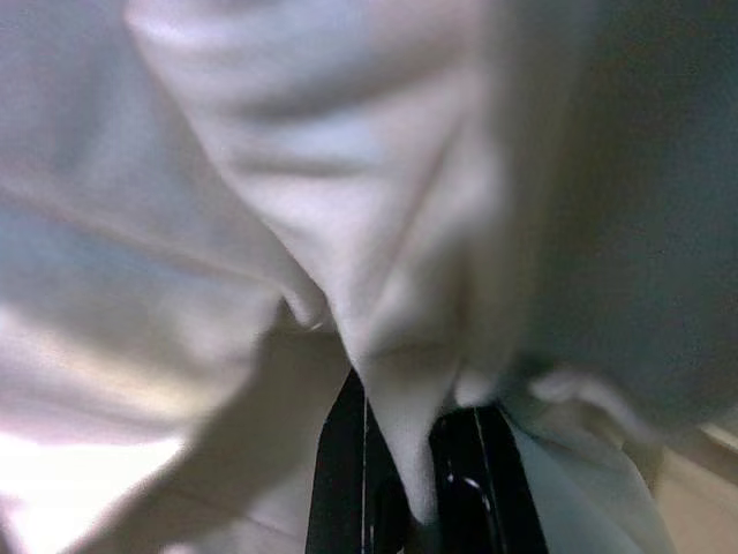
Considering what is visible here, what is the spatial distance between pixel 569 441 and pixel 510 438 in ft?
0.057

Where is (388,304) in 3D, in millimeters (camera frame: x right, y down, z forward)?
(2, 4, 65)

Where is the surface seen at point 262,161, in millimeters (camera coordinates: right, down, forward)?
(-15, -15, 63)

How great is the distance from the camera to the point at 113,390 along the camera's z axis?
0.082 m

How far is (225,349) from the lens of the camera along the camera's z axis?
0.078 m

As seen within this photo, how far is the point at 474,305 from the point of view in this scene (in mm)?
66

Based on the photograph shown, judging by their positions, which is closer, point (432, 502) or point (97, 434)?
point (432, 502)

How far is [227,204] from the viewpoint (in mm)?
69

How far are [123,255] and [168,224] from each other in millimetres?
10

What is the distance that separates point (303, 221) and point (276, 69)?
0.019 metres

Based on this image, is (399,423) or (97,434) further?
(97,434)

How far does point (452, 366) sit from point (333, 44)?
0.150ft

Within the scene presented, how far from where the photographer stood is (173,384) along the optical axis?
8.1cm

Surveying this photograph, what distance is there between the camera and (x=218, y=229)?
0.071 metres

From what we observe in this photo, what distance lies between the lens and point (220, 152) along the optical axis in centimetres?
6.3

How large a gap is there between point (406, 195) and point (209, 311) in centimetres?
3.8

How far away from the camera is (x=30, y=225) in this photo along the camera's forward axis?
0.230ft

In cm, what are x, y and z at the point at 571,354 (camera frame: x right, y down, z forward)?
(3.2, 1.3, 7.6)

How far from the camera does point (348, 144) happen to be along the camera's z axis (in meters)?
0.060

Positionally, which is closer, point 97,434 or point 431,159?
point 431,159
